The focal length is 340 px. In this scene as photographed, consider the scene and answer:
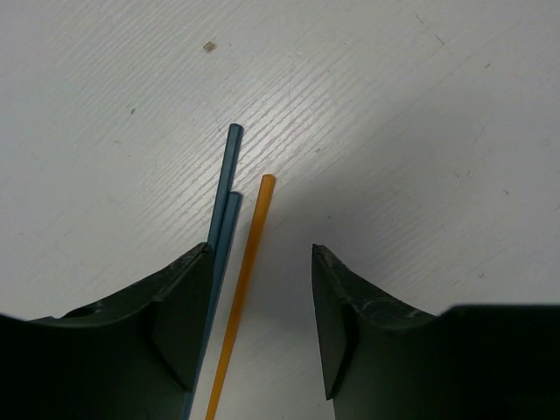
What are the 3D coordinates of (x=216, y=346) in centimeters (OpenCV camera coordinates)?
(-3.4, 7.9, 20.5)

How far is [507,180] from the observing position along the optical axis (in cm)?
18.4

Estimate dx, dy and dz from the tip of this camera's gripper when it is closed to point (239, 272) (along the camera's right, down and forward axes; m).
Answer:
(-0.014, 0.017, 0.049)

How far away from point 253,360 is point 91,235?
4.77 inches

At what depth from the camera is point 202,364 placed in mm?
207

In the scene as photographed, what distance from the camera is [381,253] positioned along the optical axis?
0.632 feet

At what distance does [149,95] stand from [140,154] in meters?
0.033

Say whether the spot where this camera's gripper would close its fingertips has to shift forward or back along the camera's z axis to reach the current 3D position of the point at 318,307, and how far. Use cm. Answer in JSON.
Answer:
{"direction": "back", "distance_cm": 3.0}

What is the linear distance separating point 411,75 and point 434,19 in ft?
0.098

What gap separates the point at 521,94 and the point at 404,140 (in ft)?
0.210

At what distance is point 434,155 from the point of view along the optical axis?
7.27 inches

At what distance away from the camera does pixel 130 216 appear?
198 millimetres

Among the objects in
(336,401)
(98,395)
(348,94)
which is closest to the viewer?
(98,395)

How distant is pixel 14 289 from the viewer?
0.208m

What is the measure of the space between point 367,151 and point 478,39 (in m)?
0.080

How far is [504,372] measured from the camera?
31 mm

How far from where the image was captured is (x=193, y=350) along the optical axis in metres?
0.116

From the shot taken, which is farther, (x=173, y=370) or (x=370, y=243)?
(x=370, y=243)

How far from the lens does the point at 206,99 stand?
0.617ft

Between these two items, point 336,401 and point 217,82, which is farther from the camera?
point 217,82

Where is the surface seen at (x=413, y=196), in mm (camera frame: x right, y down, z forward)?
(77, -9, 188)

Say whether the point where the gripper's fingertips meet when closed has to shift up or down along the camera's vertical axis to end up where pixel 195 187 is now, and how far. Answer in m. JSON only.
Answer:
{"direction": "up", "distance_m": 0.031}

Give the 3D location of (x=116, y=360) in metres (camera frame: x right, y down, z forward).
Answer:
(-0.028, 0.027, 0.062)

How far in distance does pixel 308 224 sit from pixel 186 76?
10.5 cm

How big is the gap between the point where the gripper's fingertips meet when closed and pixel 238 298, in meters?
0.062

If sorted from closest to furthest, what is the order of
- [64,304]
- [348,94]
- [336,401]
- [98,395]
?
[98,395] → [336,401] → [348,94] → [64,304]
